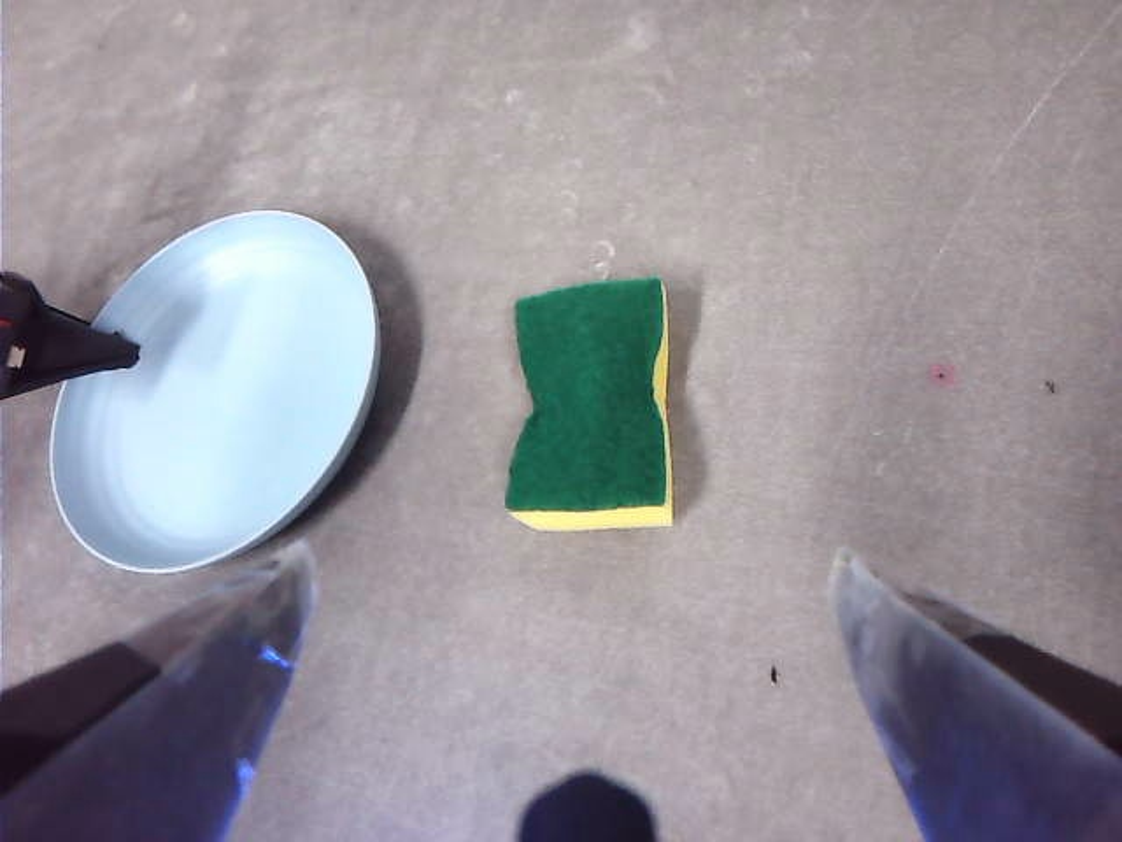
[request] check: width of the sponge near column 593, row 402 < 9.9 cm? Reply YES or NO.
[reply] YES.
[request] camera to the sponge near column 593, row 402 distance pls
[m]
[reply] 0.318 m.
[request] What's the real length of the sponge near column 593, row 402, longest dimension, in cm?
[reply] 10.2 cm.
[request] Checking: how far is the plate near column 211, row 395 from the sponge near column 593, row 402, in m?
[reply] 0.232 m.
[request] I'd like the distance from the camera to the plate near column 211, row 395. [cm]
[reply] 42.9 cm.
